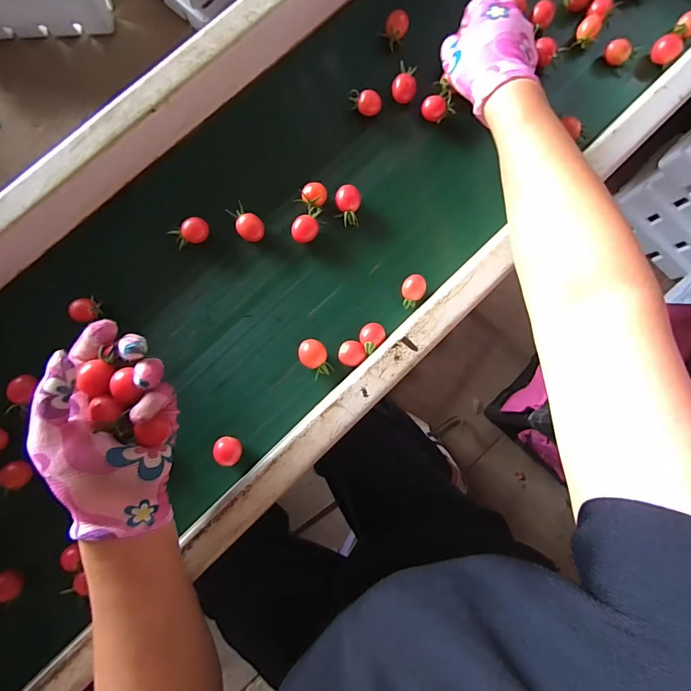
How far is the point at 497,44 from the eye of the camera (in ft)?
1.108

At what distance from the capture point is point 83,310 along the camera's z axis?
0.371m

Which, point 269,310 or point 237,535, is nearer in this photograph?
point 237,535

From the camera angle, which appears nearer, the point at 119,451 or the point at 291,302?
the point at 119,451

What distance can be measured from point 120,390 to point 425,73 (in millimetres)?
440

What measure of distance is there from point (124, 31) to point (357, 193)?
1088 mm

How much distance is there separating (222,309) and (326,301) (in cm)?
10.9

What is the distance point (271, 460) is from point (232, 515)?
0.185 feet

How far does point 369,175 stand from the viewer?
0.420 meters

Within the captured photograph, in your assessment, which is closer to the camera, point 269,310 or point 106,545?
point 106,545

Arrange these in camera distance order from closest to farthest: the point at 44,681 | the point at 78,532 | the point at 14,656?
the point at 78,532, the point at 44,681, the point at 14,656

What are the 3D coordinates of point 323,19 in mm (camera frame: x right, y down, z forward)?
(-23, -353, 416)

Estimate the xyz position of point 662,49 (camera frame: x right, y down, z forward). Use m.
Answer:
(0.362, -0.337, 0.438)

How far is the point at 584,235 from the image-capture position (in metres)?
0.280

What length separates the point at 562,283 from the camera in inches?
11.49

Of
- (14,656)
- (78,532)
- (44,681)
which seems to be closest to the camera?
(78,532)

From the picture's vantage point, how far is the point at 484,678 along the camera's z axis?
0.197m

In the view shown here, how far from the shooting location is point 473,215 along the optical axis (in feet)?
1.356

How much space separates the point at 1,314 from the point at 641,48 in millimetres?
798

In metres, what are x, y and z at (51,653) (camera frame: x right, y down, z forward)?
(-0.264, 0.276, 0.344)

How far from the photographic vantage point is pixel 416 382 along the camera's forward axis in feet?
2.935

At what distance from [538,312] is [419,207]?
0.184 metres

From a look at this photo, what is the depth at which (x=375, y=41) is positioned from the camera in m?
0.428
